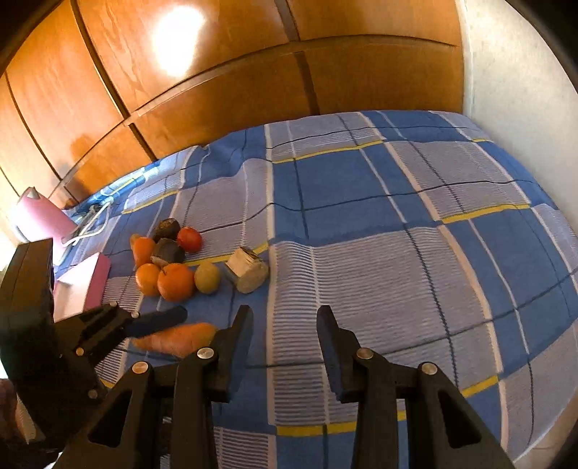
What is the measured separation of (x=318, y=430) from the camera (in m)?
0.103

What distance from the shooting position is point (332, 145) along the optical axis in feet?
0.946

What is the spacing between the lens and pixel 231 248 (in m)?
0.227

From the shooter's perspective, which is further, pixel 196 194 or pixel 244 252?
pixel 196 194

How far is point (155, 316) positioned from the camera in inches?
6.05

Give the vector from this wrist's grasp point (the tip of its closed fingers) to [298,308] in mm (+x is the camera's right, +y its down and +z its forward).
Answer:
(9, 5, 29)

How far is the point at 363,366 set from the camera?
2.78 inches

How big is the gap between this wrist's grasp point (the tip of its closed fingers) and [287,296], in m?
0.036

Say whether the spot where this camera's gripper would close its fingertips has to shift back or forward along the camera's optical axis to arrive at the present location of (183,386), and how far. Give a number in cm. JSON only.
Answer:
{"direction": "back", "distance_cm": 7.1}

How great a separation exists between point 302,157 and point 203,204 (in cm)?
15.2

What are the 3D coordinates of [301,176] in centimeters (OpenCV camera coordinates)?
(2.2, -9.5, 26.7)

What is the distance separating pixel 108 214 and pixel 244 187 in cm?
35.8

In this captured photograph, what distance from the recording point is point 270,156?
1.022ft

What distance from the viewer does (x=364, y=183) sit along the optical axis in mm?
230

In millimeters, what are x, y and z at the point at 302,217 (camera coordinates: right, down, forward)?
(19, -36, 225)

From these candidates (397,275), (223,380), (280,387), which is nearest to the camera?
(223,380)

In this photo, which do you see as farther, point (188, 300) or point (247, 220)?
point (247, 220)

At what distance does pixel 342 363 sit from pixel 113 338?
0.153 m

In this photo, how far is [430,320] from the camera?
0.421 ft

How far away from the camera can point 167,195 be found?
1.115 ft

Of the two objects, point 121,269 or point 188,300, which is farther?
point 121,269

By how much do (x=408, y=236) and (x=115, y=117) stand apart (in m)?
0.594

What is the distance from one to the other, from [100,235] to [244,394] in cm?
44.3

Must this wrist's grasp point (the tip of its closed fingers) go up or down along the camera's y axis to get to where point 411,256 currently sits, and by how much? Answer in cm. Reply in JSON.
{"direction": "up", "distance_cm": 3.3}

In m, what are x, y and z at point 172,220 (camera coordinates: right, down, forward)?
(-0.144, -0.041, 0.260)

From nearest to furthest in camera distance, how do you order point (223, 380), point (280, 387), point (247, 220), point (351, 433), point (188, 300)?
1. point (223, 380)
2. point (351, 433)
3. point (280, 387)
4. point (188, 300)
5. point (247, 220)

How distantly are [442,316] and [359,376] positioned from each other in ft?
0.342
